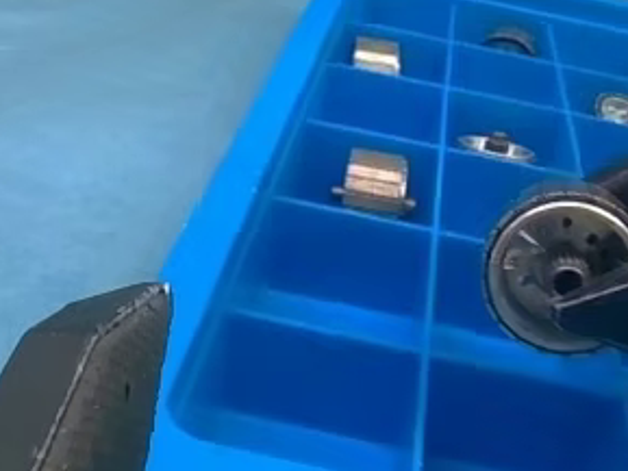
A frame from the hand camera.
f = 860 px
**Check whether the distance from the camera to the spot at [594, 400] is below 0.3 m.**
Yes.

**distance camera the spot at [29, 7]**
The depth is 466 mm.

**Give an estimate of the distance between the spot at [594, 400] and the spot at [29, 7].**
About 378 mm.

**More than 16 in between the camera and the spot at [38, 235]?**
No.

